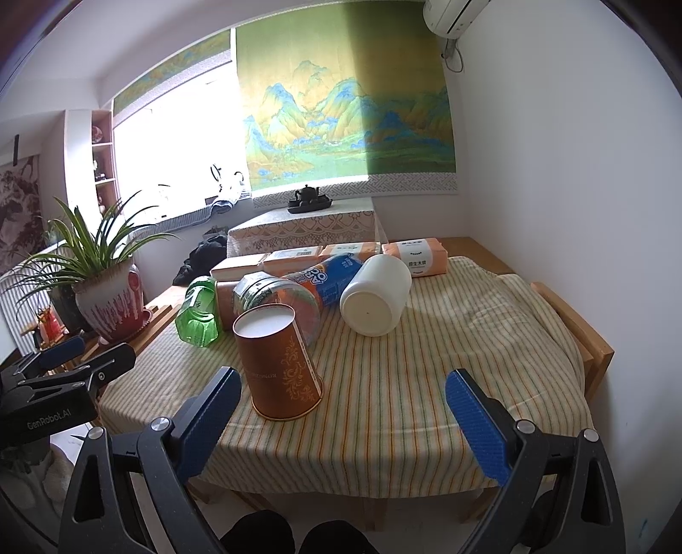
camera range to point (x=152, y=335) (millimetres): 416
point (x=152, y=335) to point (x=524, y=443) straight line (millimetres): 561
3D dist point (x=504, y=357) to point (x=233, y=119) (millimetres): 2248
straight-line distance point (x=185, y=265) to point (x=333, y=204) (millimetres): 1095
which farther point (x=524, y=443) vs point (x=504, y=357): point (x=504, y=357)
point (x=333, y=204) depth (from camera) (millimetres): 1469
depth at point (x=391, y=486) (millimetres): 177
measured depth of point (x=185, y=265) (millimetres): 1592
